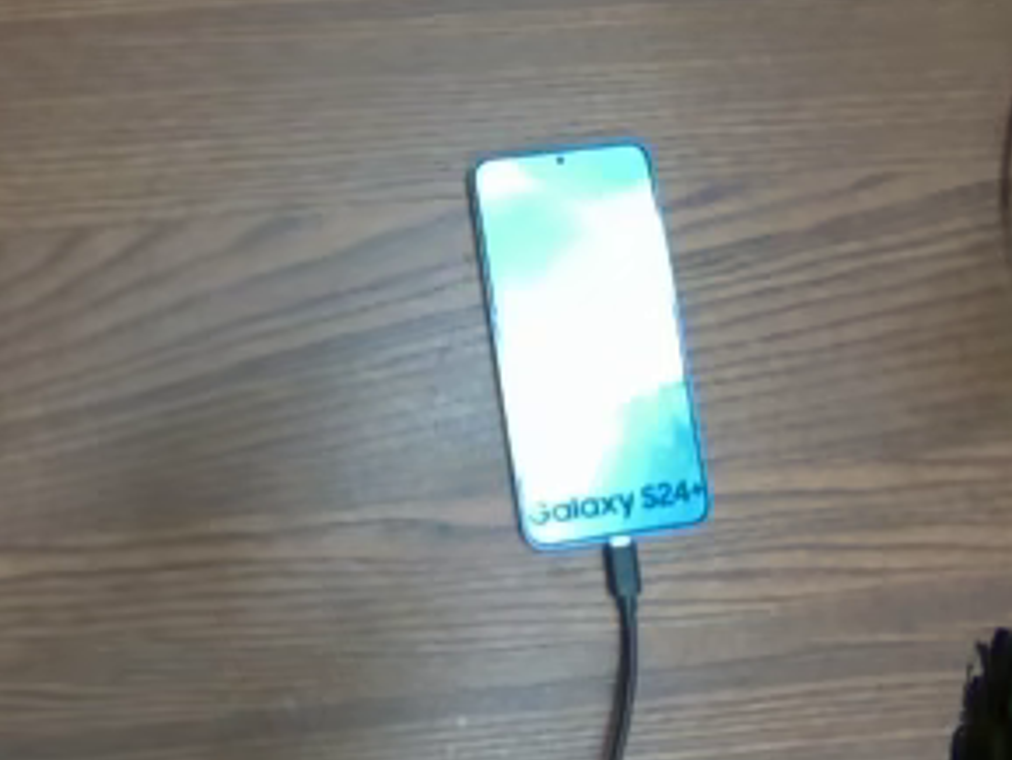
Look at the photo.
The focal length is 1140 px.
Compute the real length of the phone. Use centimetres. Return JSON. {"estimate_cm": 15.6}
Not the length, the width: how wide is the phone? Use centimetres. Return JSON. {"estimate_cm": 7.4}
In this picture, how far from the camera is the phone? Use centimetres. Return JSON. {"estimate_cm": 46.1}
